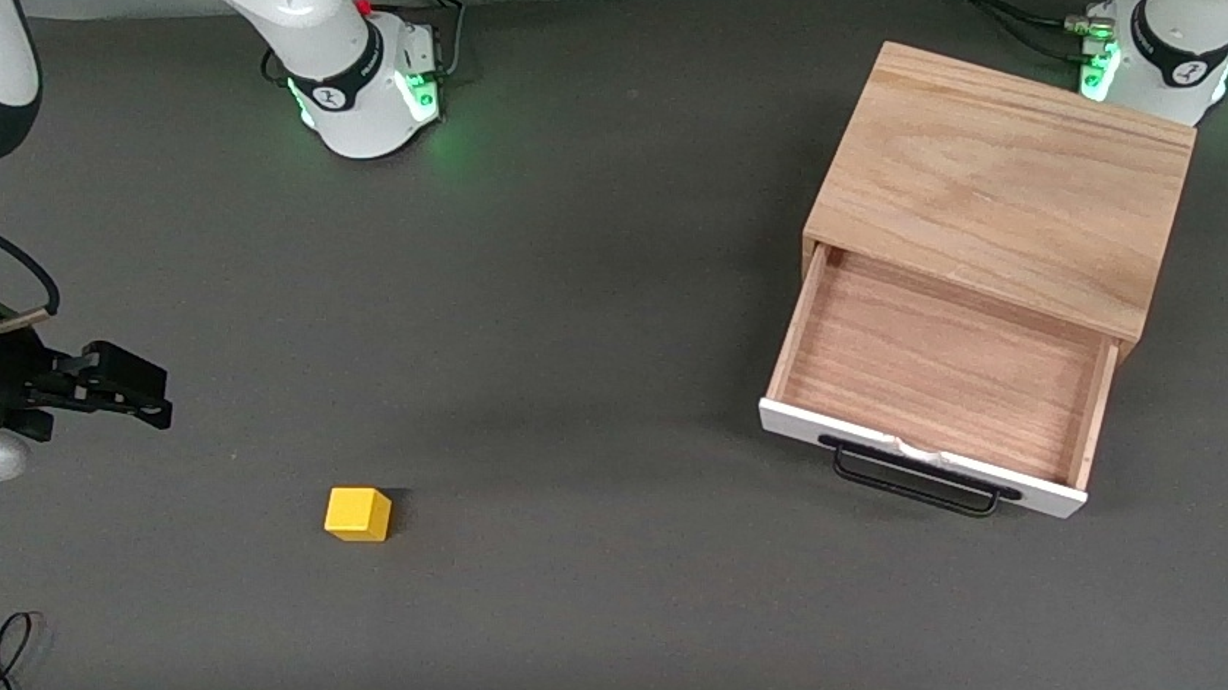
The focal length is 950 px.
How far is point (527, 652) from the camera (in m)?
1.033
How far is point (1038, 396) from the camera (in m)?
0.978
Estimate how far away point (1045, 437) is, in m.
0.965
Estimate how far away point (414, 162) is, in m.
1.261
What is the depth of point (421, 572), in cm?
106.5
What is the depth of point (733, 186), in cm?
121.7
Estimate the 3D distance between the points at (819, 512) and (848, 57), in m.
0.627
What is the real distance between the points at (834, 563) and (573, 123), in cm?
67.6
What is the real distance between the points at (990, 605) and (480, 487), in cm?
58.8
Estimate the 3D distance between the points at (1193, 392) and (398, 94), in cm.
104.1
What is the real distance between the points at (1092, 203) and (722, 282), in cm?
43.9
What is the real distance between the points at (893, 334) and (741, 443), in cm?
22.2
